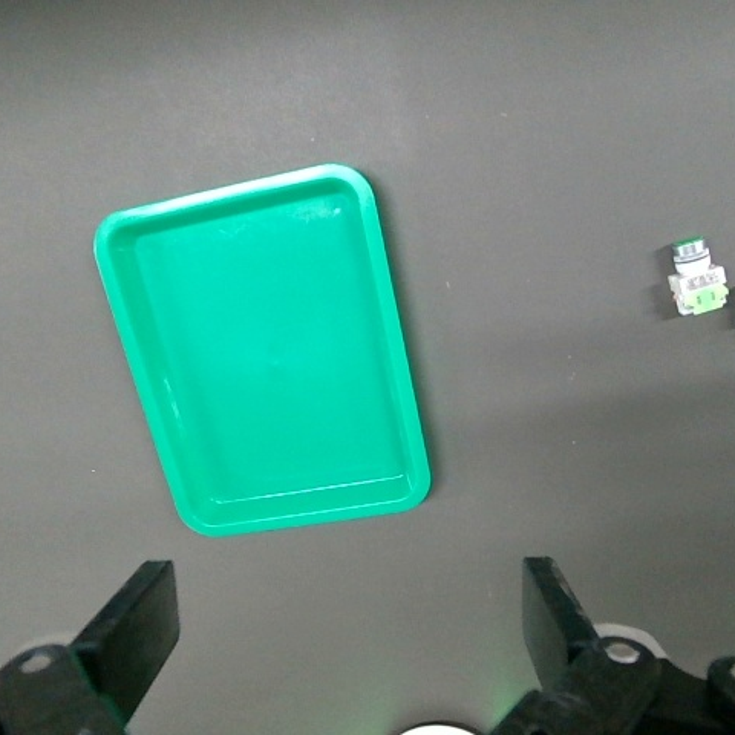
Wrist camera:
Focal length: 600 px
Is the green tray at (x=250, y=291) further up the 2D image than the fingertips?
yes

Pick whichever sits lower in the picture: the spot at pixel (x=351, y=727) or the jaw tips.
the spot at pixel (x=351, y=727)

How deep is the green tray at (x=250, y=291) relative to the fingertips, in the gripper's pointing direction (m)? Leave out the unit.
0.410

